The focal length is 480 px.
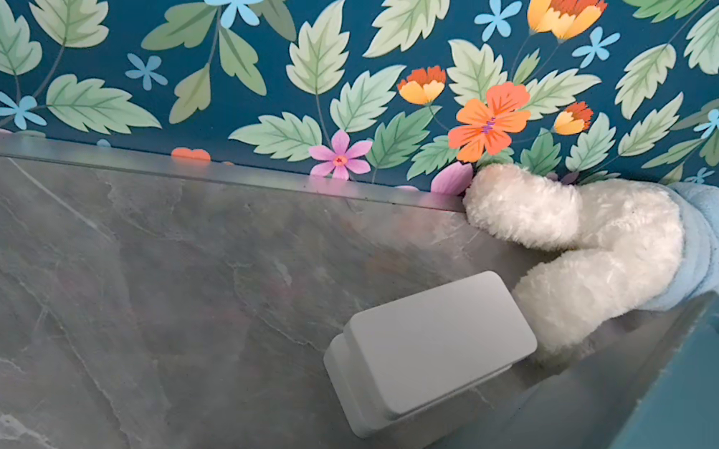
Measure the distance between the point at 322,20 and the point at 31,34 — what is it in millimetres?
192

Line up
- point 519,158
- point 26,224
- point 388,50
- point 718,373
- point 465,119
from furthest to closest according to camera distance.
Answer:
point 519,158, point 465,119, point 388,50, point 26,224, point 718,373

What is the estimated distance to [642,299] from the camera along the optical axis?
1.361 ft

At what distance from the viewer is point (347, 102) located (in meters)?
0.408

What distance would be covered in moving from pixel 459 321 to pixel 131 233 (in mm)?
242

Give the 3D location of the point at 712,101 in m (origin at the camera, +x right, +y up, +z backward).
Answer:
(0.332, 0.106, -0.471)

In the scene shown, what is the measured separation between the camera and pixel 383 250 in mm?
420

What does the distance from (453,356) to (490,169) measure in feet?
0.693

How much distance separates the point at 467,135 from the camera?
457mm

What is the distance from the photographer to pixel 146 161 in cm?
39.1

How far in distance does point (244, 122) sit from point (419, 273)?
7.49 inches

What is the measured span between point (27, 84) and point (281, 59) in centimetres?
18.1

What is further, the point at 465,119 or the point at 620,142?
the point at 620,142

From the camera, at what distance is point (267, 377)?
32.0cm

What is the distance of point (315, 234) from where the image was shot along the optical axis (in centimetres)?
40.5

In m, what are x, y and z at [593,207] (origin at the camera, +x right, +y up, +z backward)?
(0.207, 0.012, -0.434)

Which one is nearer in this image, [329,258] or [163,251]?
[163,251]

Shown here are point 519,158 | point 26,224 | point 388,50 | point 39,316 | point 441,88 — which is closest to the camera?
point 39,316

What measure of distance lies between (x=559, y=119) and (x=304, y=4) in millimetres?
255

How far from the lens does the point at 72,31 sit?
0.332 metres

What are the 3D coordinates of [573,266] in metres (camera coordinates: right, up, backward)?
(0.172, -0.034, -0.389)

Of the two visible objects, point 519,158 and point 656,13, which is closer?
point 656,13

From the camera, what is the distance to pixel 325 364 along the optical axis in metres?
0.340
